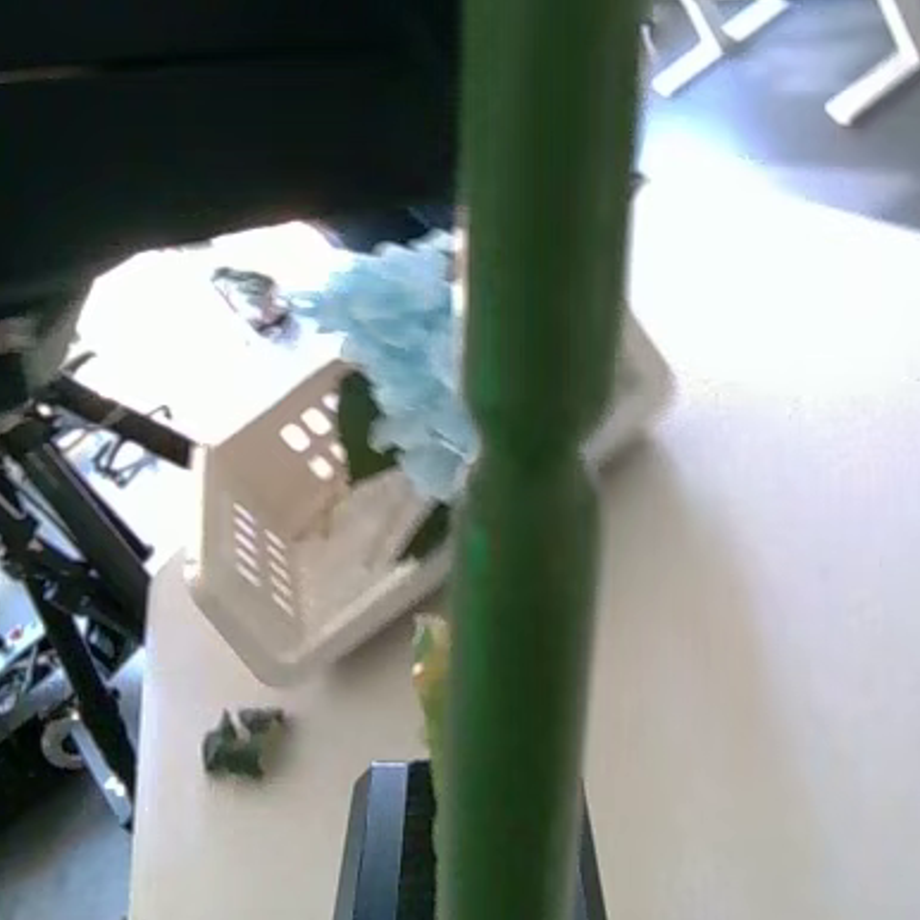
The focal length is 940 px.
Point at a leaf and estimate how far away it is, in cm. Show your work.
Location: (356, 411)
Edges: (341, 386), (375, 472)
Apparent size = √((375 − 341)² + (472 − 386)²) = 92 px
Real size ≈ 6.8 cm
Distance from the camera = focal length × real size ÷ apparent size = 940 × 6.8 ÷ 92 = 69.5 cm
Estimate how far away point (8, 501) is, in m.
1.063
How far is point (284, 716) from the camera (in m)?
0.677
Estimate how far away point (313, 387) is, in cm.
89.0
